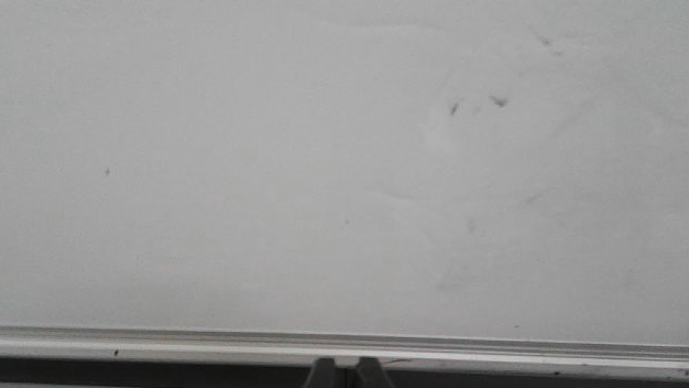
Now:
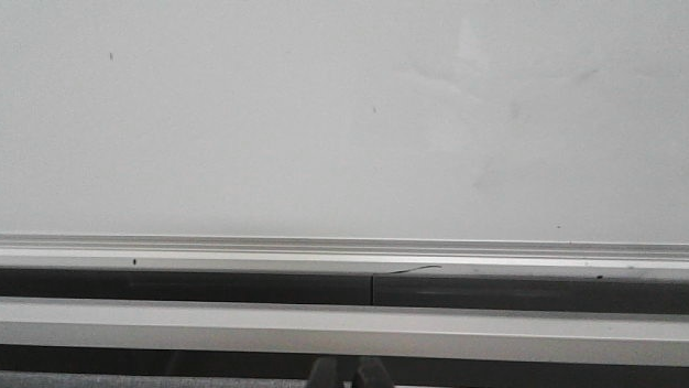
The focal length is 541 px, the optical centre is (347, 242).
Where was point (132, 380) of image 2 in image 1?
out of view
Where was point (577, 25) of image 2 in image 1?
[523, 158]
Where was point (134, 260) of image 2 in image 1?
[116, 351]
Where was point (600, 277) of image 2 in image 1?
[557, 373]
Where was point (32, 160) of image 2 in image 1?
[24, 258]
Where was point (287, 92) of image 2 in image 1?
[268, 203]
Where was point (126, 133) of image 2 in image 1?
[115, 236]
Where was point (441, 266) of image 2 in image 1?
[410, 360]
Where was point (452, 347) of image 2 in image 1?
out of view
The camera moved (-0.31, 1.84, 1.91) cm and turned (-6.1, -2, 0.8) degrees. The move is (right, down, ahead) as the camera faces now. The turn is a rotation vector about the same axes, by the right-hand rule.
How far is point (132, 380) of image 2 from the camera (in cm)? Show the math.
Same point in image 1: out of view, so can't triangulate
Depth by eye ≈ 33.2 cm
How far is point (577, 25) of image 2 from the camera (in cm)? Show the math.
Same point in image 1: (523, 158)
Lens distortion: small
Corrected for the turn = (523, 158) rotated by (6.1, 2, -0.8) degrees = (547, 94)
Parallax in y = 94 - 25 = 69 px
Pixels from centre = 94 - 242 = -148 px
Depth = (focal length * move down - pixels from centre * move ahead) / parallax = (541 * 1.84 - (-148) * 1.91) / 69 = (995.44 - (-282.68)) / 69 = 1278.12 / 69 = 18.5 cm
